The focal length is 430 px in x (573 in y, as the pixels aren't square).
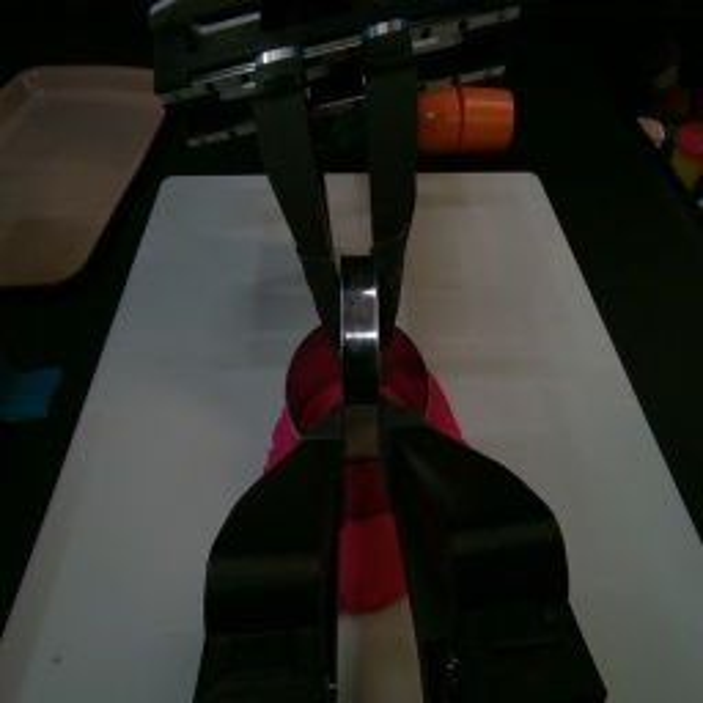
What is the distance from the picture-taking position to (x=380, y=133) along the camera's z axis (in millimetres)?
150

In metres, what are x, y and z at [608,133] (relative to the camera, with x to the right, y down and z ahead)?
(0.197, -0.126, 0.326)

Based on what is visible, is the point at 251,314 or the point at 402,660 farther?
the point at 251,314

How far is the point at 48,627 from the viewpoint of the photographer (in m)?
0.148

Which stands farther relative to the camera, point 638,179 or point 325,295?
point 638,179

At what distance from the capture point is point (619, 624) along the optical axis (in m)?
0.150

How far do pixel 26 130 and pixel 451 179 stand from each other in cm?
31.7

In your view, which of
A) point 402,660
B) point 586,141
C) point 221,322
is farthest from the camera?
point 586,141

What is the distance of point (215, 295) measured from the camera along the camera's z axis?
0.762 ft

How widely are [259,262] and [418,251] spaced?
0.092 meters

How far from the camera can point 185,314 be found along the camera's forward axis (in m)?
0.225

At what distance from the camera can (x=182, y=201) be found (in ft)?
0.901

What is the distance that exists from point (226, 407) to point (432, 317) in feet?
0.357

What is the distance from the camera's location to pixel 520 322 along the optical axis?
0.224 meters

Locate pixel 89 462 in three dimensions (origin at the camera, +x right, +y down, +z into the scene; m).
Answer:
(-0.112, 0.035, 0.181)

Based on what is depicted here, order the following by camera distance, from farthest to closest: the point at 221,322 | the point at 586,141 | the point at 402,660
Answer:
the point at 586,141 → the point at 221,322 → the point at 402,660

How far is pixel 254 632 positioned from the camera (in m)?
0.070

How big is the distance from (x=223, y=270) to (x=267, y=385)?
70 mm

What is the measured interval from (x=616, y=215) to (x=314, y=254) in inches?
8.60

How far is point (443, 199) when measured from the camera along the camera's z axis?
0.278m

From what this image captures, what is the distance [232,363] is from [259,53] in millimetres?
105

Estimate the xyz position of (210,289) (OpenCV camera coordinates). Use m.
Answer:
(-0.078, -0.026, 0.234)

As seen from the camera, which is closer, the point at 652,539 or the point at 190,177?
the point at 652,539
